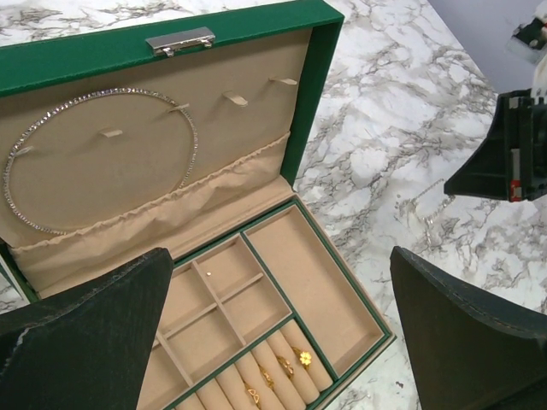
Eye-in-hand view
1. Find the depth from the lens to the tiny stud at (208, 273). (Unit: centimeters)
31.9
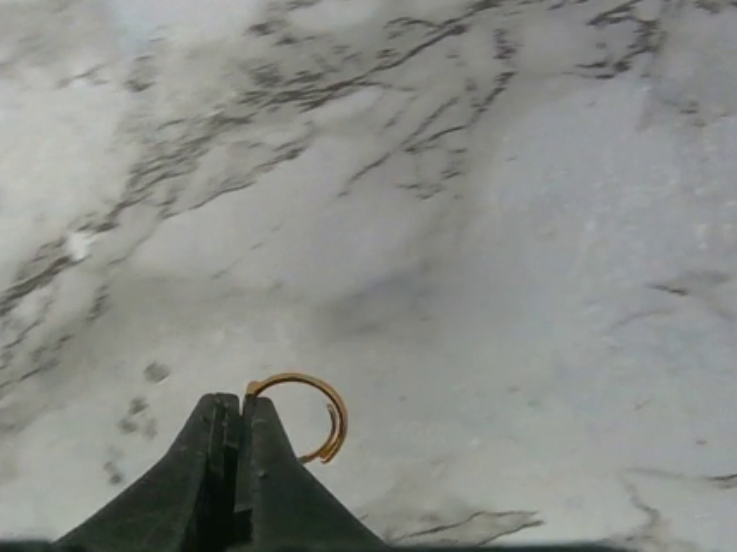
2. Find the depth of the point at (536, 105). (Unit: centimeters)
15.7
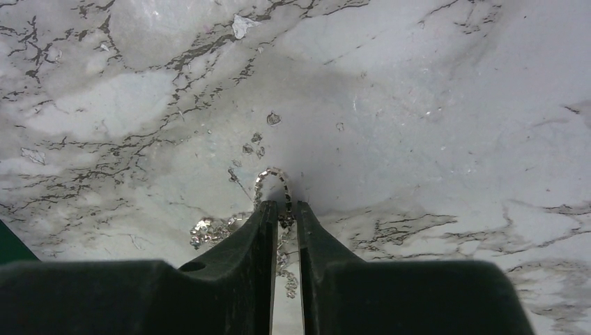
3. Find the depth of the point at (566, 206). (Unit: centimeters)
14.1
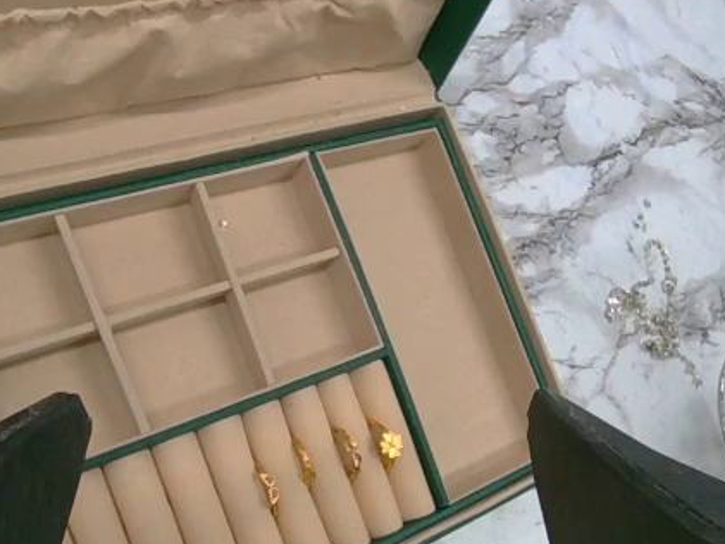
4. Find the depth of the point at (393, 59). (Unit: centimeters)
32.2
